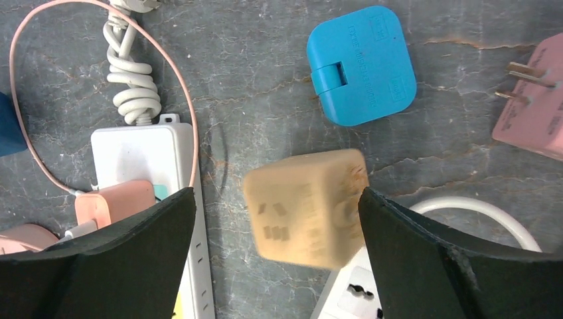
Query: Am I, at my fingertips, closer than 0.2 metres to the pink plug @ (528,124)? (Y/N)
Result: Y.
Query: Figure out the distance from the fingertips to the white power strip @ (139,152). (in m) No need to be exact.
Result: 0.12 metres.
Query: Camera view: the tan cube left or right of the gripper?
Result: Right.
